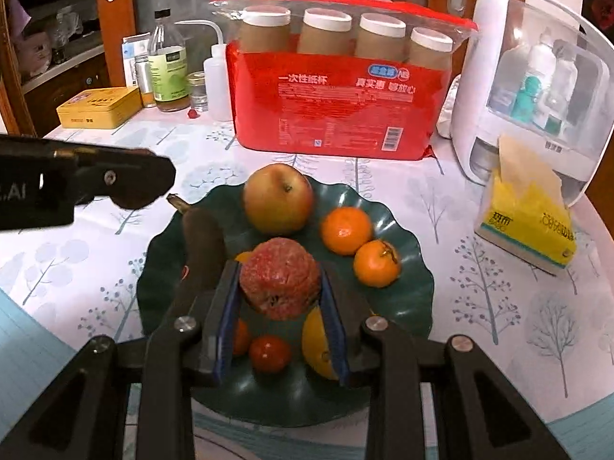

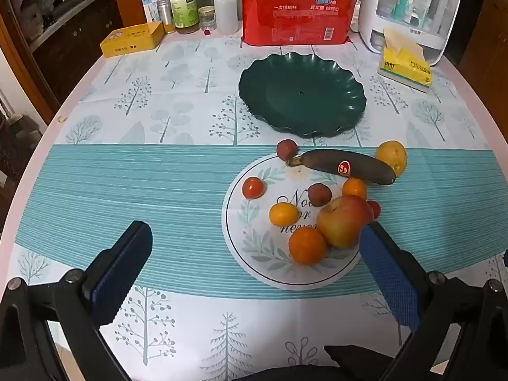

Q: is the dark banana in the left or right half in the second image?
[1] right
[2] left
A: 1
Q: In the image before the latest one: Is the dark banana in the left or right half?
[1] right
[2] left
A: 2
